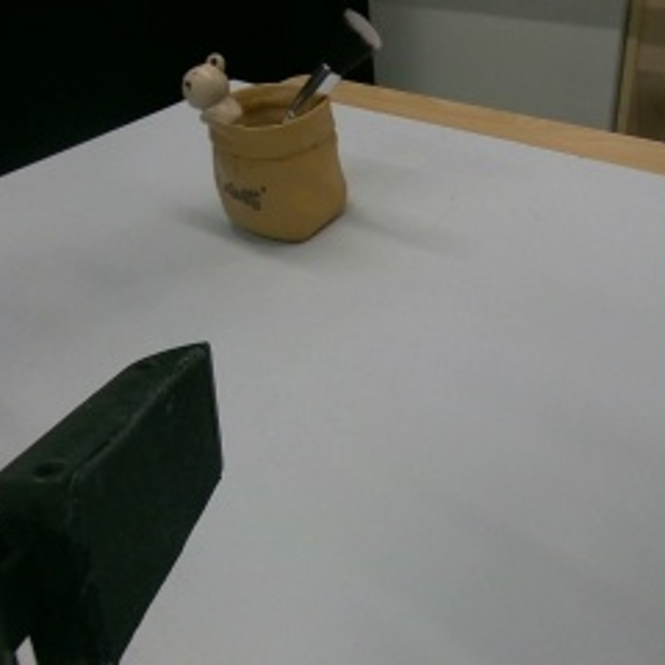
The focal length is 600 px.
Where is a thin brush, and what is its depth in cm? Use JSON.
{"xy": [361, 48], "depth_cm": 33.7}
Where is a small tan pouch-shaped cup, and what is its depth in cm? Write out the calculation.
Pixel: (275, 159)
Endpoints: (214, 168), (335, 159)
Apparent size = sqrt((335 - 214)^2 + (168 - 159)^2) = 121 px
Actual size ≈ 7.5 cm
Distance from the camera = focal length * actual size / apparent size = 600 * 7.5 / 121 = 37.2 cm
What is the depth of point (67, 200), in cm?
46.0
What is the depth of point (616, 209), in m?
0.384
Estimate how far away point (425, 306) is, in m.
0.325
